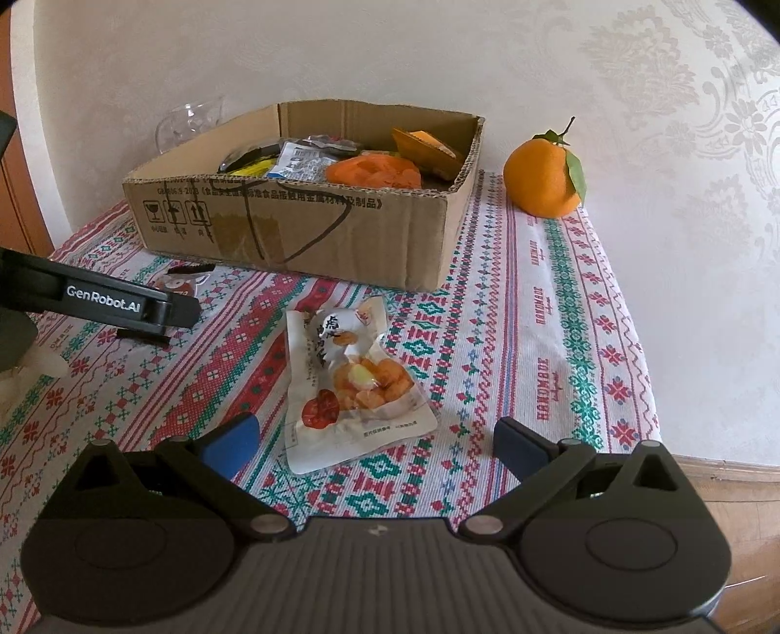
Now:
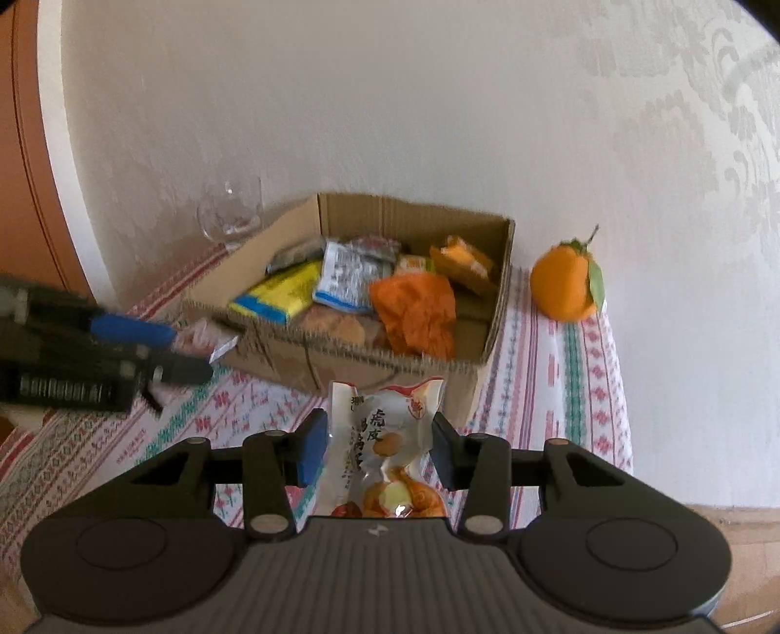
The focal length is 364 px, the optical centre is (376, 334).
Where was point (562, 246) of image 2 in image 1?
[536, 138]
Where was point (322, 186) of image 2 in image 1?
[285, 98]
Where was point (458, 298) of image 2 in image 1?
[425, 180]
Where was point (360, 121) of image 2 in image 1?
[325, 31]
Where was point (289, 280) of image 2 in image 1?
[242, 170]
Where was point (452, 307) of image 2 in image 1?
[417, 181]
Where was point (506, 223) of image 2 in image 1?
[475, 119]
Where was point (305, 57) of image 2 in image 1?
out of view
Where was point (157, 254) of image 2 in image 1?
[118, 196]
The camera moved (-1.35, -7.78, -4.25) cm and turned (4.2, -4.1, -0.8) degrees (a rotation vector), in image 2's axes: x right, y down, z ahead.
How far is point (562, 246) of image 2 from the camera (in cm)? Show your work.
In image 1: (536, 138)
Lens distortion: too large to triangulate
Depth ≈ 34.2 cm
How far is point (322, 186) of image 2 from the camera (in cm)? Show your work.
In image 1: (285, 98)
Lens distortion: too large to triangulate
Depth ≈ 46.6 cm
